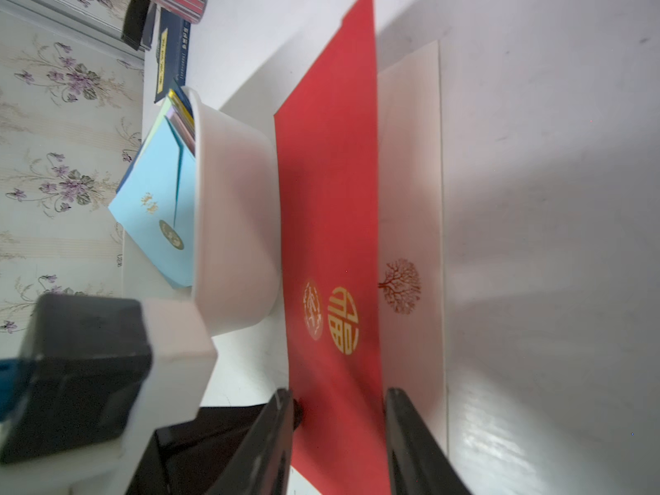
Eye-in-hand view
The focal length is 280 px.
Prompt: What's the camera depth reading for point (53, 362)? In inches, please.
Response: The depth is 2.6 inches.

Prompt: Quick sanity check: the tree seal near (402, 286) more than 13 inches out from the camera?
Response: No

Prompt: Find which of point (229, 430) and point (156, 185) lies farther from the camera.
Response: I'd go with point (156, 185).

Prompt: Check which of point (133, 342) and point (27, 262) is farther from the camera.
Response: Point (27, 262) is further away.

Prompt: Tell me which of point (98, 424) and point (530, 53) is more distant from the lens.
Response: The farther one is point (530, 53).

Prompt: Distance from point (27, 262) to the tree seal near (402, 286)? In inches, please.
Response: It comes to 29.8 inches.

